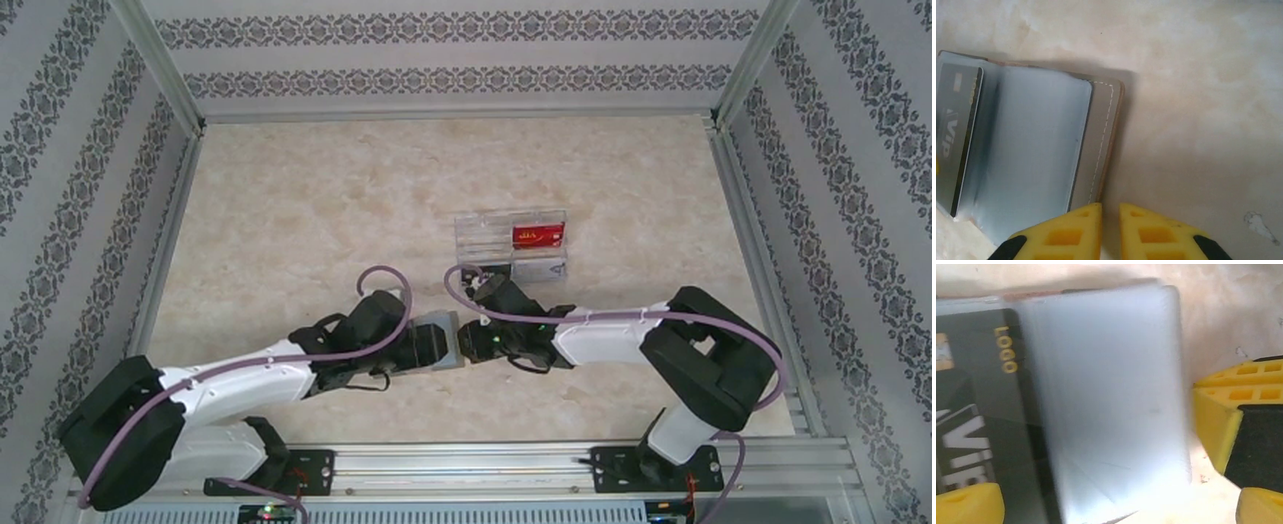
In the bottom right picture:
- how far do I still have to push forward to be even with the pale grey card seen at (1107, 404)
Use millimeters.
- 41 mm
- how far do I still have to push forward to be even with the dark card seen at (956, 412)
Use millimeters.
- 13 mm
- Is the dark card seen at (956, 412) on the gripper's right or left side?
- left
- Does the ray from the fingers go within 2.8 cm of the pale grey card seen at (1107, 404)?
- yes
